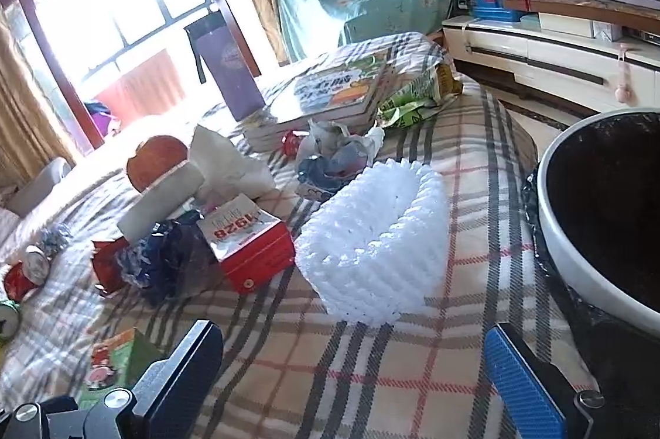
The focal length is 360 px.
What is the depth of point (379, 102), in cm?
39.5
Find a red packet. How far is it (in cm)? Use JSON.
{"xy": [250, 242], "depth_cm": 21.6}
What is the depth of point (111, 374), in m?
0.176
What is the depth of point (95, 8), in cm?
250.9
